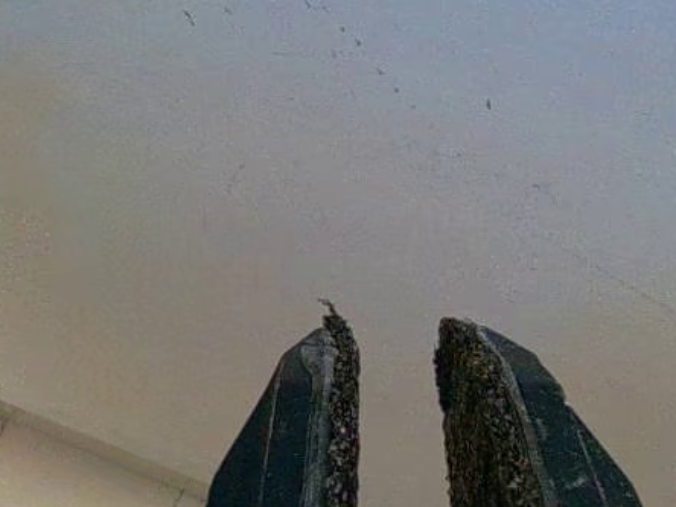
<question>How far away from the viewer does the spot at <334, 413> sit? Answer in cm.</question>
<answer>8.3 cm</answer>
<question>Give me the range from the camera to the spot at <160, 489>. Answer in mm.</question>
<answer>732 mm</answer>
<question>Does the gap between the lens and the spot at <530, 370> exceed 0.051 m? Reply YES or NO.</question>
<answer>YES</answer>
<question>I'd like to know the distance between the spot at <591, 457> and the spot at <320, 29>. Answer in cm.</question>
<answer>18.3 cm</answer>
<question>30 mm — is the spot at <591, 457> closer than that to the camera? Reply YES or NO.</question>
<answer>NO</answer>
